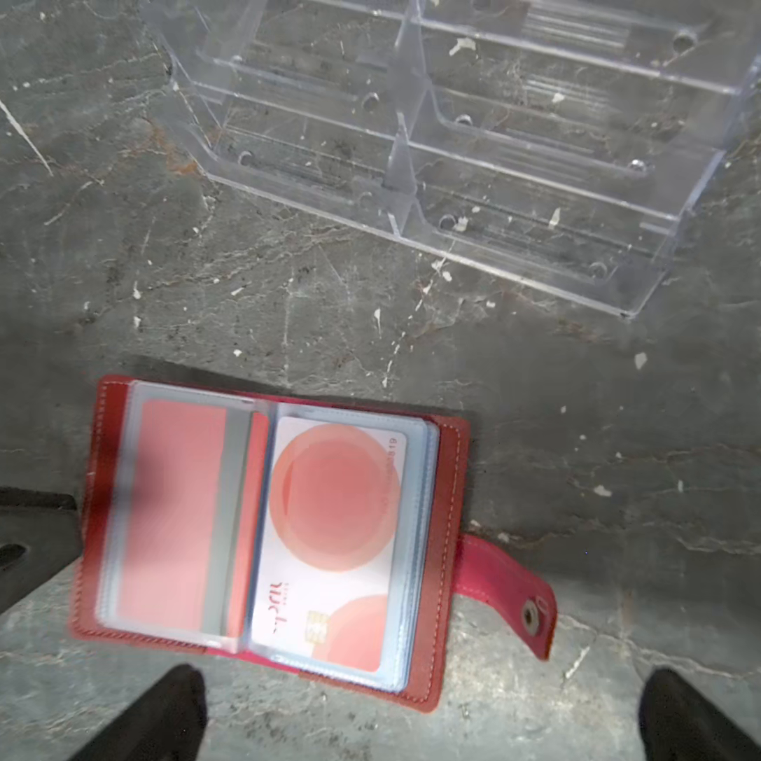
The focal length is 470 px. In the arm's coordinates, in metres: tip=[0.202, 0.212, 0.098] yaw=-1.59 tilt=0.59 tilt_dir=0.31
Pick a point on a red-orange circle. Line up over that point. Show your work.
Red-orange circle: at (335, 477)
Spot straight below the gripper: (468, 580)
Error right in the picture ~ -0.052 m
Error up in the picture ~ 0.037 m
Picture right, in the arm's axes = (cos(yaw), sin(yaw)) = (cos(-1.59), sin(-1.59)) = (-0.019, -1.000)
Picture up, in the arm's axes = (-sin(yaw), cos(yaw)) = (1.000, -0.019)
Move = error right * picture right + error up * picture up = -0.052 * (-0.019, -1.000) + 0.037 * (1.000, -0.019) = (0.038, 0.051) m
Goal = tip + move = (0.202, 0.212) + (0.038, 0.051) = (0.240, 0.263) m
Length of the move = sqrt(0.038**2 + 0.051**2) = 0.064 m
Lined up before moving (within 0.02 m)? 0.064 >= 0.02, so no
